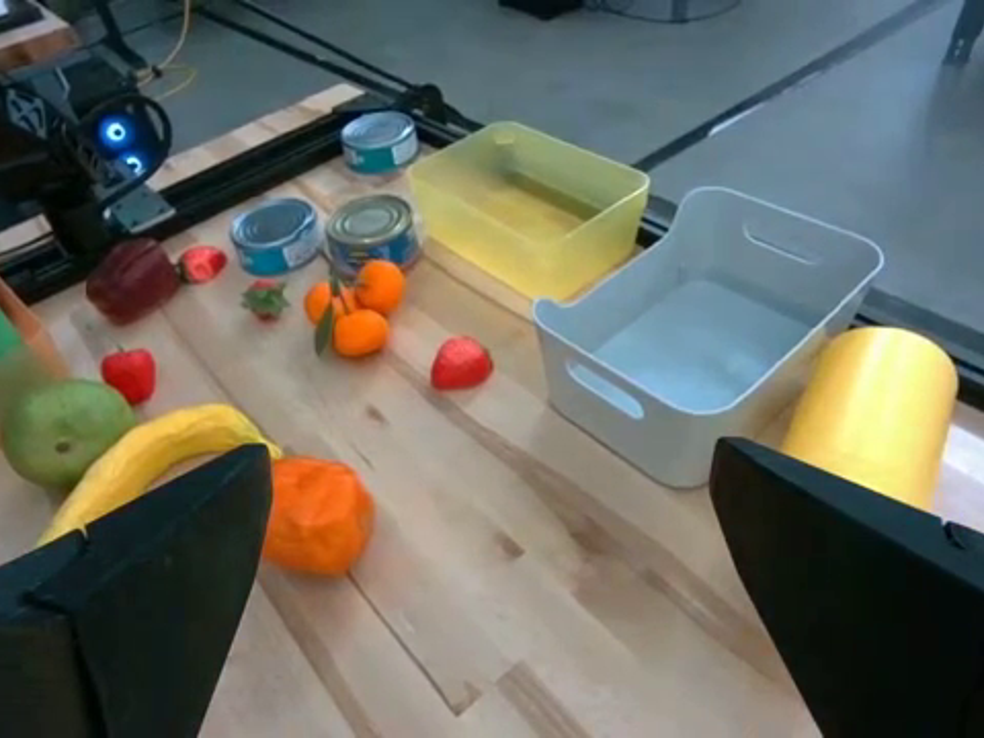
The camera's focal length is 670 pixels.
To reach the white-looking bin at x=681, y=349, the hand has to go right.
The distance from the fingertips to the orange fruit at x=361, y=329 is 0.407 meters.
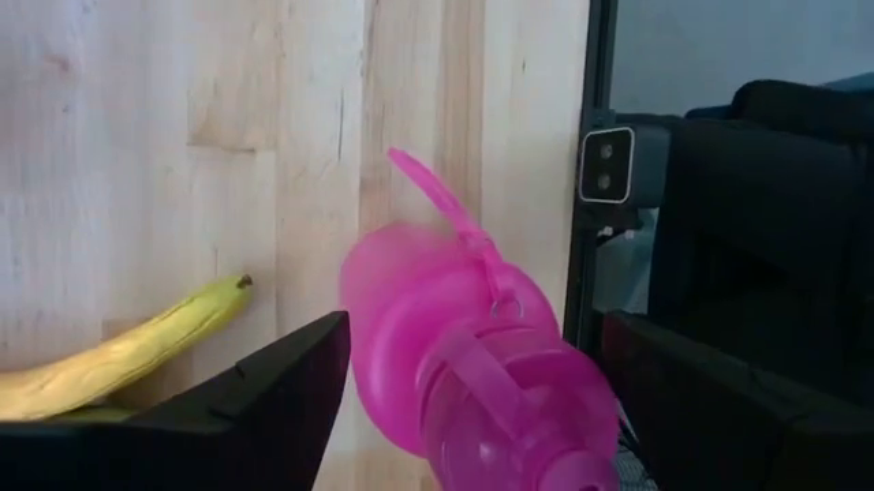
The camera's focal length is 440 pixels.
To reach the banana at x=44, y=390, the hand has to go left.
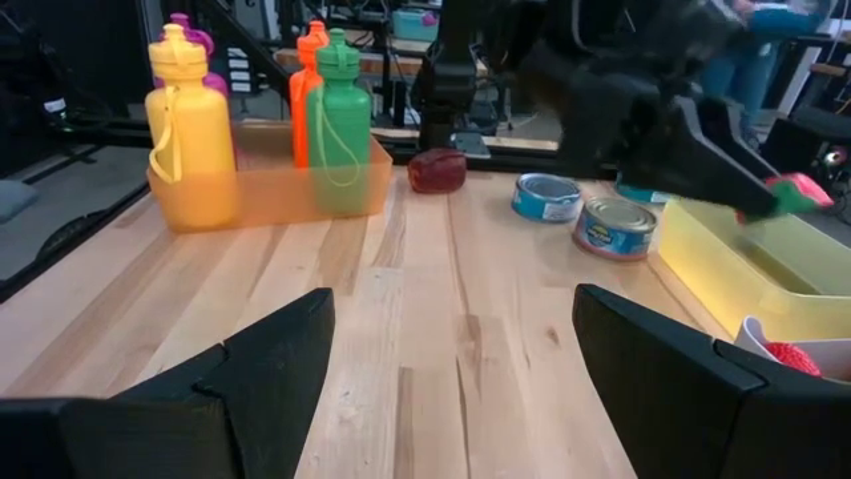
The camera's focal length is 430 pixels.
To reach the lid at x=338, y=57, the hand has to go left.
